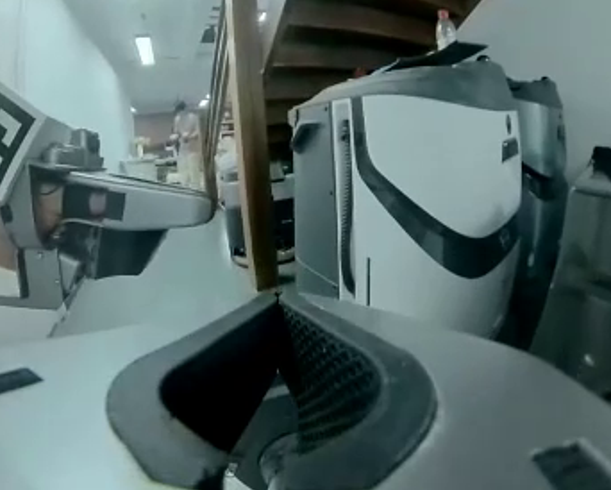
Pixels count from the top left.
- Point column 77, row 190: less than 0.3 m from camera? Reply YES or NO.
- YES.
- In this picture, how far from the camera is point column 304, row 52 (metres)?
- 1.229 m.
- Okay, point column 81, row 133 versus point column 54, row 16: which one's closer to the camera?
- Point column 81, row 133.
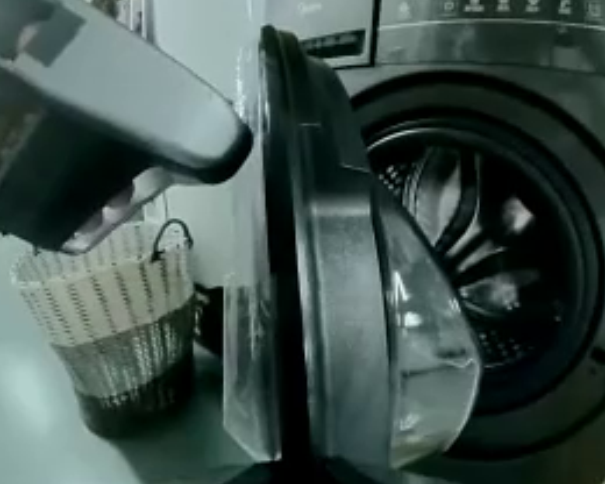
- The dark grey washing machine located at column 552, row 233: less than 0.7 m from camera? Reply YES or NO.
- YES.
- In this picture, how far from the camera is point column 8, row 352 (metres)?
- 0.978 m.
- Okay, point column 150, row 57 versus point column 138, row 415: which one's closer to the camera?
- Point column 150, row 57.
